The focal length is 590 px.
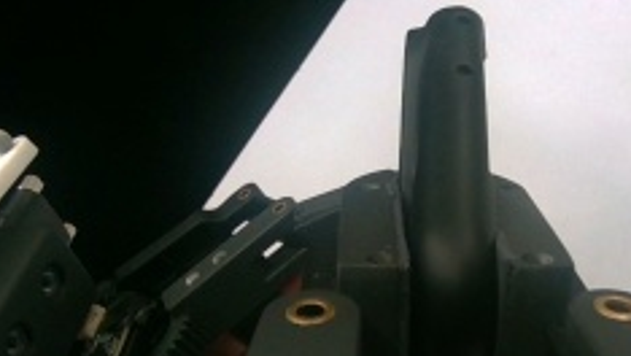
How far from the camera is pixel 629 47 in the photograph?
27.5cm

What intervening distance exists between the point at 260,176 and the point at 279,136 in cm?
3.6

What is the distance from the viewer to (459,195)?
8.7 centimetres

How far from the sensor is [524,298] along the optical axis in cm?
7.6

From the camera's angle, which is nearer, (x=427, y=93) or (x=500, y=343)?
(x=500, y=343)

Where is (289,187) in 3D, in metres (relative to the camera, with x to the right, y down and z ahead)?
(-0.017, 0.007, 0.430)

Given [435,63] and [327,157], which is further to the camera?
[327,157]

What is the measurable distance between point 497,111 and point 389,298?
10.25 inches

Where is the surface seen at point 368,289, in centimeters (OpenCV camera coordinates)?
(0.7, 1.5, 8.0)

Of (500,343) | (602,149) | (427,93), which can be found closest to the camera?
(500,343)

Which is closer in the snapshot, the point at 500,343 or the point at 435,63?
the point at 500,343

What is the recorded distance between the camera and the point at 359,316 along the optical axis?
0.244 feet

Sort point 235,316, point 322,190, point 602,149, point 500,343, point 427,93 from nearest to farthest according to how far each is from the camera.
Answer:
point 500,343, point 427,93, point 235,316, point 602,149, point 322,190

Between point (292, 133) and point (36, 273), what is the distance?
12.25 inches

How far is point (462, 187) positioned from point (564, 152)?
21.0 centimetres

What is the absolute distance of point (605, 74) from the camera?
0.912ft

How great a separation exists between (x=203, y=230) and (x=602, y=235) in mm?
166

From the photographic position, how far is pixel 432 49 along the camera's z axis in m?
0.114

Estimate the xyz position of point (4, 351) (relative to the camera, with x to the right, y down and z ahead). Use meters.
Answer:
(-0.073, 0.042, 0.145)

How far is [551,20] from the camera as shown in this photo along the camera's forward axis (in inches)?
12.65

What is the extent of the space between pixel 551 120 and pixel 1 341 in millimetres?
250

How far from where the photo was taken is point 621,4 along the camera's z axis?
11.47 inches

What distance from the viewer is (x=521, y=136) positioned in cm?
29.7
